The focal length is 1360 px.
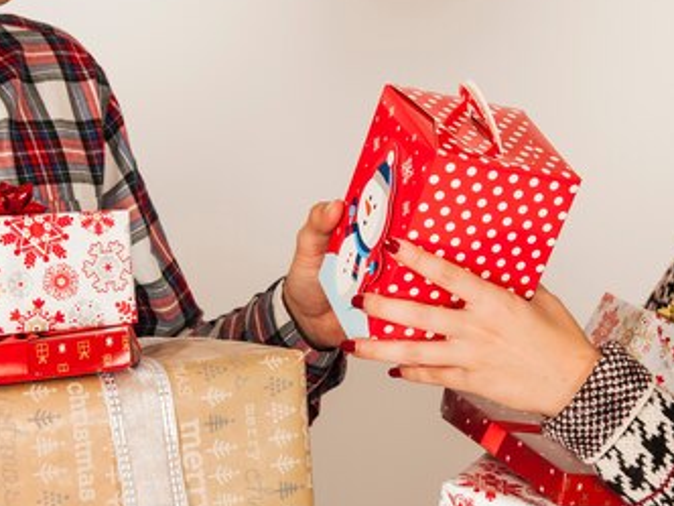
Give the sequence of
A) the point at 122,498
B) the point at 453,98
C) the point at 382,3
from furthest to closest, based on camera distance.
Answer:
the point at 382,3
the point at 453,98
the point at 122,498

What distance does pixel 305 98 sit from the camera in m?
2.43

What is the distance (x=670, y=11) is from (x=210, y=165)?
2.88 feet

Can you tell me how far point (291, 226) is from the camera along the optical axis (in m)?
2.44

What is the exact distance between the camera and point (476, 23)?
8.01ft

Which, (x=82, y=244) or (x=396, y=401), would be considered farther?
(x=396, y=401)

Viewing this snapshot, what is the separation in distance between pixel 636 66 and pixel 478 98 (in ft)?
4.25

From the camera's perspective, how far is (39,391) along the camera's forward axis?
114cm

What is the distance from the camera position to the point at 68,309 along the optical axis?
122cm

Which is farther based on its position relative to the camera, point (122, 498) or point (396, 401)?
point (396, 401)

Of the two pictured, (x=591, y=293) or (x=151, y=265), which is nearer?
(x=151, y=265)

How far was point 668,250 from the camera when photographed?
2.50 metres

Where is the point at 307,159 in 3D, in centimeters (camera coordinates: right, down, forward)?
(-5, -17, 245)

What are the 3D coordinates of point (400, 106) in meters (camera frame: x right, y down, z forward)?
(0.06, -0.14, 1.27)

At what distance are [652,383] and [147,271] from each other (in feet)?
2.28

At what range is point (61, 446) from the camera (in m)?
1.14

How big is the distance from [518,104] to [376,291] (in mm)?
1289

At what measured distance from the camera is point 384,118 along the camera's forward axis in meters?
1.30

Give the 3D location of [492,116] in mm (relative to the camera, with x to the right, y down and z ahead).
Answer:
(141, -124, 1238)

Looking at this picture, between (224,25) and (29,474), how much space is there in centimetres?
138

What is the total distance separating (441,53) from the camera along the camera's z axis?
2.44 metres

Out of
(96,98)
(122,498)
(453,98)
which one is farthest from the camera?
(96,98)

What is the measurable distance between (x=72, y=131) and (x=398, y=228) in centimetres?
59
